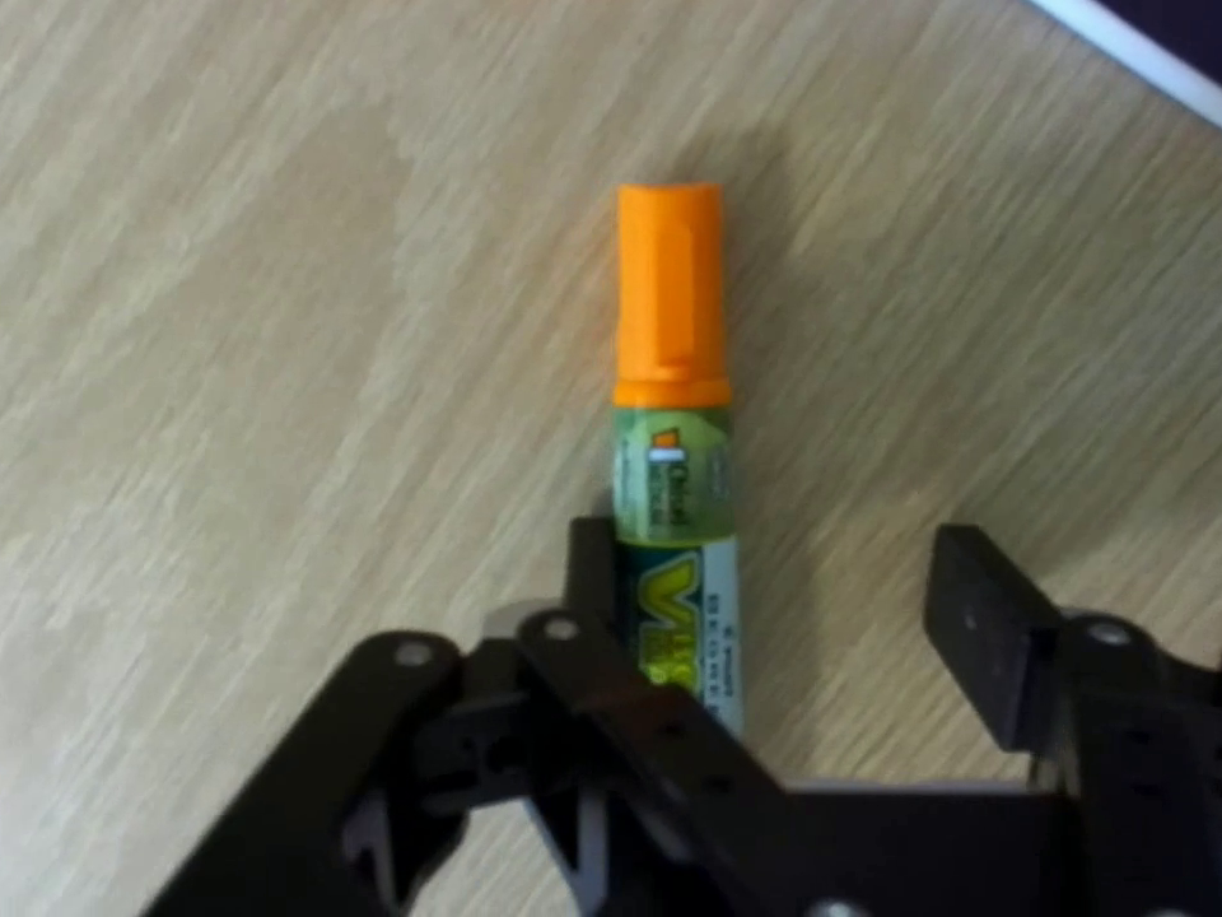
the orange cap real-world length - 4 cm.
